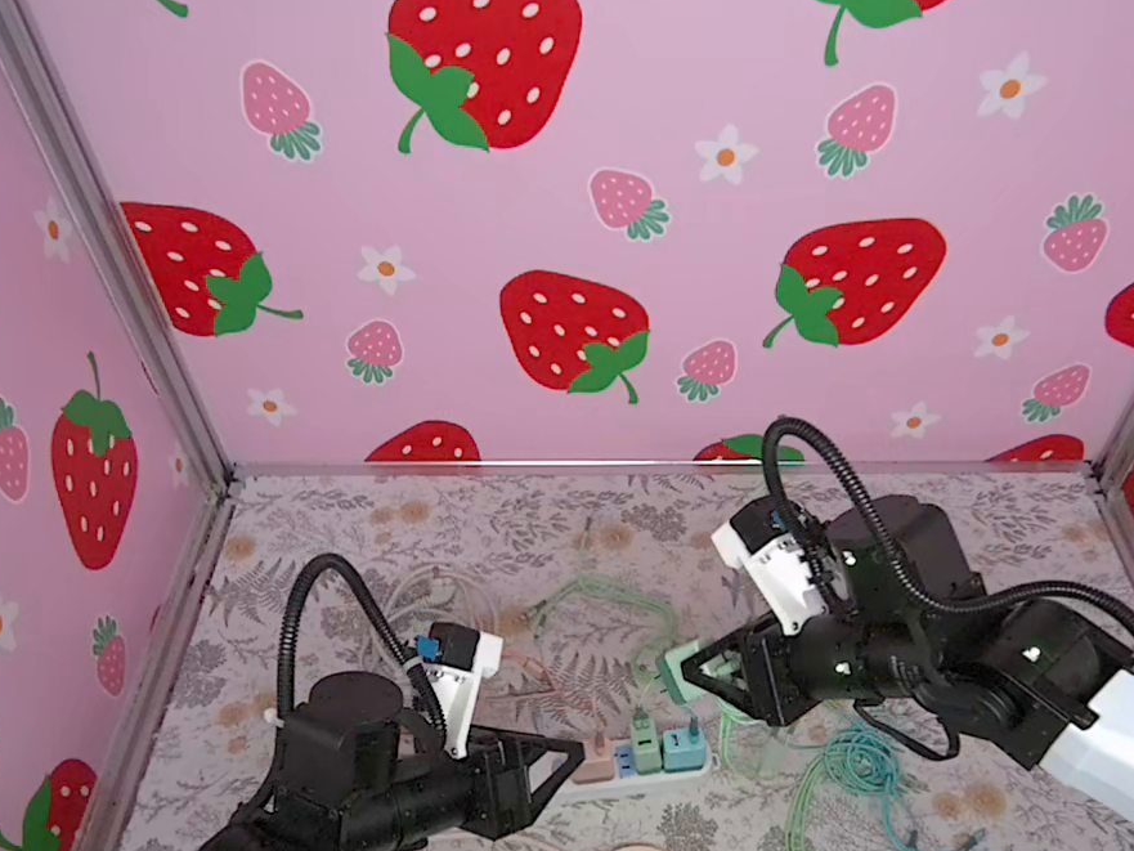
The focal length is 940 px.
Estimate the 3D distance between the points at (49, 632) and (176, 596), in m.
0.197
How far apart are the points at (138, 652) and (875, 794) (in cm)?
84.5
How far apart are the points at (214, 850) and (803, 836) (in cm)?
57.2
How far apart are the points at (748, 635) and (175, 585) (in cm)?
84.8
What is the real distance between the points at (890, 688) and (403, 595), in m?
0.666
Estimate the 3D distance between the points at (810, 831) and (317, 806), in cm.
53.4
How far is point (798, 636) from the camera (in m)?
0.629
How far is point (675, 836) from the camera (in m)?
0.928
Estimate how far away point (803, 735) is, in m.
0.996
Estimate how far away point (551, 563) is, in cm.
114.9
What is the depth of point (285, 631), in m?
0.550
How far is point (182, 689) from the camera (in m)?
1.033
